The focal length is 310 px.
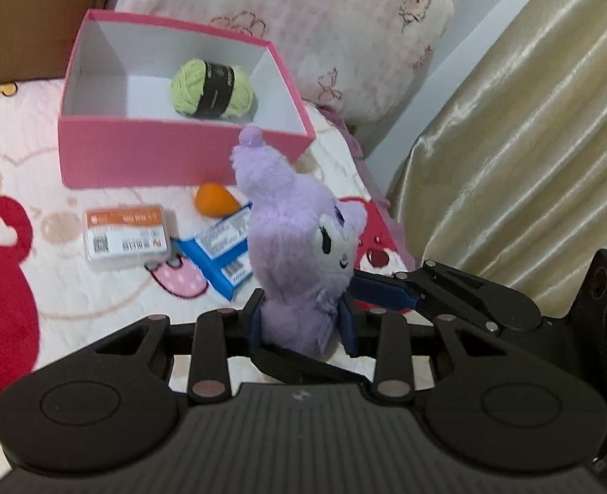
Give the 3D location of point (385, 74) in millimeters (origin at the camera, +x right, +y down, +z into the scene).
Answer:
(170, -349, 557)

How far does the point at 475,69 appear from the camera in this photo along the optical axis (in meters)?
0.58

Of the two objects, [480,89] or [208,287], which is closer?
[208,287]

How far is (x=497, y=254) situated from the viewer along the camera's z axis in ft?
2.35

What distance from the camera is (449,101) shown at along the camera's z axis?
643 mm

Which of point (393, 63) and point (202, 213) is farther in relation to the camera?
point (393, 63)

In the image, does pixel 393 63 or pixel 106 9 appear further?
pixel 393 63

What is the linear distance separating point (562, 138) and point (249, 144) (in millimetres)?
778

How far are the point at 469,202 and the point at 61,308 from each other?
0.87 meters

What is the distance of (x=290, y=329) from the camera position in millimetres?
125

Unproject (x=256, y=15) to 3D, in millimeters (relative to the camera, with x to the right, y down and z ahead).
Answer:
(-70, -344, 374)

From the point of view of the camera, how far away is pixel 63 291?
235mm

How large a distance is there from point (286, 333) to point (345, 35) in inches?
20.53

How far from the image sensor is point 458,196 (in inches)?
30.33

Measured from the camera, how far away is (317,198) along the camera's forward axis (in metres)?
0.13

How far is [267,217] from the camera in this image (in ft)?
0.40

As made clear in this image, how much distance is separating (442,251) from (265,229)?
0.83 meters

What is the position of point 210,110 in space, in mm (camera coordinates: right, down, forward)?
(-128, -186, 391)

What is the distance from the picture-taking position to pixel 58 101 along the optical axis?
28.4 centimetres

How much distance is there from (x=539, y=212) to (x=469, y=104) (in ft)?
1.03

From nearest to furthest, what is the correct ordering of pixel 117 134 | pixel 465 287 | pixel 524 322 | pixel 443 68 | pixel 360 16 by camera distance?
pixel 524 322 → pixel 465 287 → pixel 117 134 → pixel 360 16 → pixel 443 68

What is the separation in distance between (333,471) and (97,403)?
0.158 ft

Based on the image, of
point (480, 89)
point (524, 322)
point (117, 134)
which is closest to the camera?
point (524, 322)
